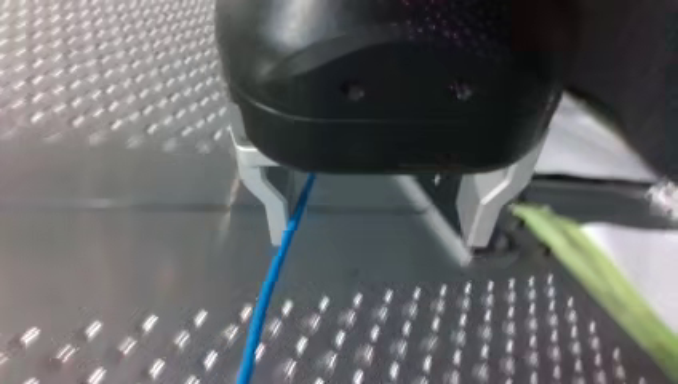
<question>Quick sanity check: the surface at (430, 231) more than 800 millimetres out from the camera? Write 1 for yes and 0 for no.</question>
<answer>0</answer>
<question>The surface at (69, 300) further away than the surface at (61, 154)? Write 1 for yes and 0 for no.</question>
<answer>0</answer>
<question>Which is the far one, the surface at (573, 320) or the surface at (205, 309)?</question>
<answer>The surface at (573, 320)</answer>
<question>From this vantage point, how far off is the surface at (223, 101) in millimeters? Say it as you would aloud.</question>
<answer>Three hundred fifty-three millimetres</answer>
